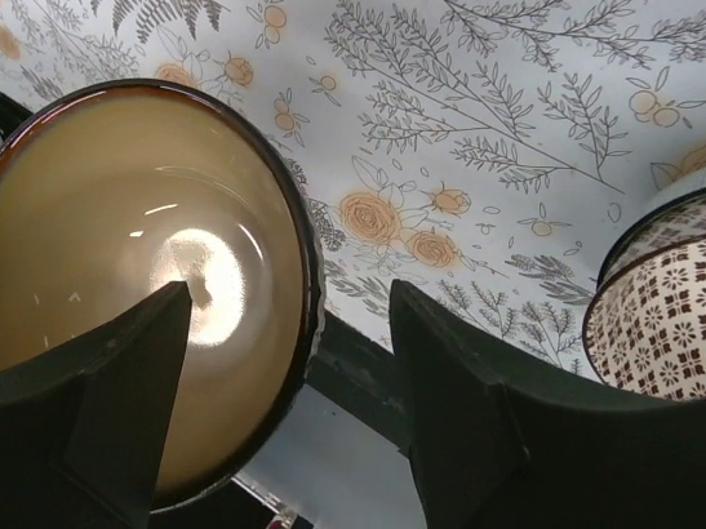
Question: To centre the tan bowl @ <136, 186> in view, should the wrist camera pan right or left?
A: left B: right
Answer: A

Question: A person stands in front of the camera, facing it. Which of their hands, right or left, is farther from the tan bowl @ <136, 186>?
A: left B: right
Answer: A

